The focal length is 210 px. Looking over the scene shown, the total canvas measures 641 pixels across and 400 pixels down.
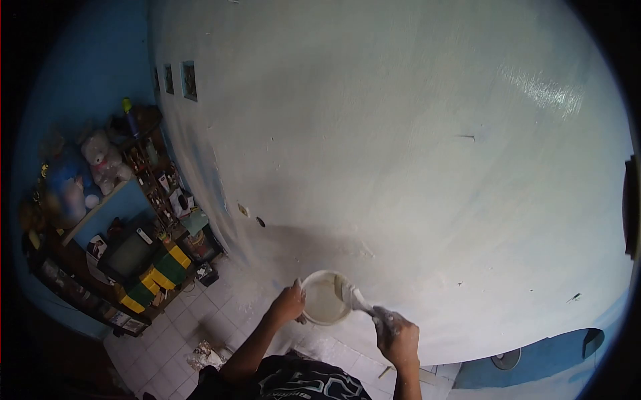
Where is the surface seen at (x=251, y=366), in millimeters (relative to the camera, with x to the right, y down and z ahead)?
(-151, 328, 307)

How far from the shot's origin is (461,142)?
28.9 centimetres

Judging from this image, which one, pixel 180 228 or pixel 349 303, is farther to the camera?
pixel 180 228

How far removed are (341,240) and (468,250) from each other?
0.398 m

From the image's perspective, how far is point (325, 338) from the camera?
1762 mm

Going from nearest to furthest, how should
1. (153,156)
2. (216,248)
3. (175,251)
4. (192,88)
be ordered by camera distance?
(192,88) → (153,156) → (175,251) → (216,248)

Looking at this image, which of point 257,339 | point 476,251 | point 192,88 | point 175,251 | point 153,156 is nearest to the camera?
point 257,339

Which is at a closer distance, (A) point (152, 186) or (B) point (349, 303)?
(B) point (349, 303)

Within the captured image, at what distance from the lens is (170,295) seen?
163.7 cm

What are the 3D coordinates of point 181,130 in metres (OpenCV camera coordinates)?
(-0.857, -0.464, 0.944)

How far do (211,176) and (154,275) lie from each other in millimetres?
1224

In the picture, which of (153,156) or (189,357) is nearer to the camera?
(189,357)

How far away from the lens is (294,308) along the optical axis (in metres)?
0.396

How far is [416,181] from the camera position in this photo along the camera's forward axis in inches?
15.54

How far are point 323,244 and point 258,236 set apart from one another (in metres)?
0.513

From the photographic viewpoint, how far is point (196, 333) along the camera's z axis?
4.968 feet

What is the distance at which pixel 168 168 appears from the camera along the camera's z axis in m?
1.370

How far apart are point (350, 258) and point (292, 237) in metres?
0.287

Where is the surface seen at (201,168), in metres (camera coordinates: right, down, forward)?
(-0.753, -0.238, 1.074)

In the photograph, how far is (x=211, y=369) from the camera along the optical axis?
0.907 ft

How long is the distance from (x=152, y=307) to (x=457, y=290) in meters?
2.521

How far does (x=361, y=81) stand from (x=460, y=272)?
1.714ft

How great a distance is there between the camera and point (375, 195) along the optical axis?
48.0 centimetres
